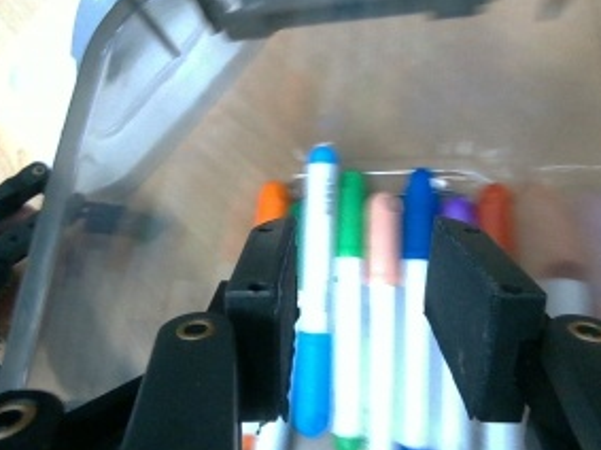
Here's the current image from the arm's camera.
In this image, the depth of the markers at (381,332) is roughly 20.6 centimetres.
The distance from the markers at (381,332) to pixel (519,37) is 17.9 centimetres.
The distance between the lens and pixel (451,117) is 24.8 centimetres.
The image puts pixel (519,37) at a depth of 25.1 centimetres.
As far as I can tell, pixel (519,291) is 7.3 centimetres from the camera.
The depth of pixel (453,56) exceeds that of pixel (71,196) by 11.7 centimetres.
